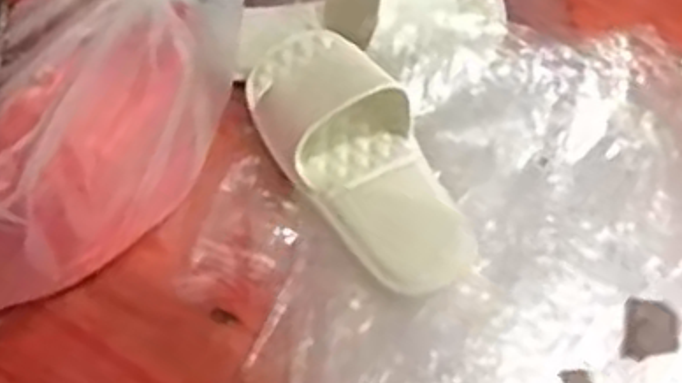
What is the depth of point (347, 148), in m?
0.734
